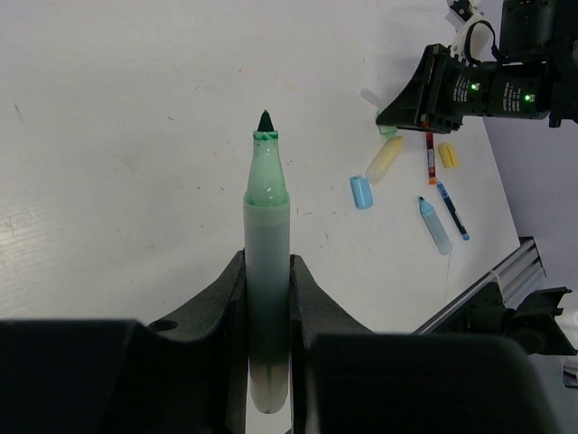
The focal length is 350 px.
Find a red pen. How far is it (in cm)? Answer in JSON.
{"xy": [430, 158], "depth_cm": 57.5}
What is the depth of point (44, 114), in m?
0.300
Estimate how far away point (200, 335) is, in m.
0.065
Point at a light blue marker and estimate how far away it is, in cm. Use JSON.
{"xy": [428, 212], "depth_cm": 54.5}
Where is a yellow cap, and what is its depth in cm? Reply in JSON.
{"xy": [446, 149], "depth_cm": 59.0}
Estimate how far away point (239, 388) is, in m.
0.094
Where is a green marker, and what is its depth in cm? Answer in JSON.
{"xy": [265, 207], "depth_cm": 10.1}
